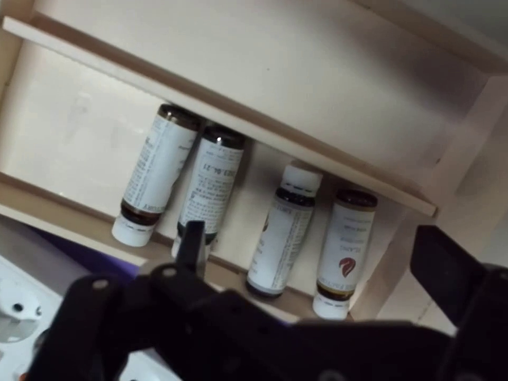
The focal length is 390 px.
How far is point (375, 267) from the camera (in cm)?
25.1
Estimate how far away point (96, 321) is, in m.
0.092
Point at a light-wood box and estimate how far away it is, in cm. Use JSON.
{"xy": [360, 89], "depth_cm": 22.0}
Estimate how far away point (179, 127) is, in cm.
20.1
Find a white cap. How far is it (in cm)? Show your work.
Pixel: (132, 233)
Edge pixels: (112, 226), (149, 237)
Apparent size = sqrt((149 - 112)^2 + (237 - 226)^2) = 39 px
Actual size: about 2.1 cm
Depth = focal length * actual size / apparent size = 390 * 2.1 / 39 = 21.0 cm
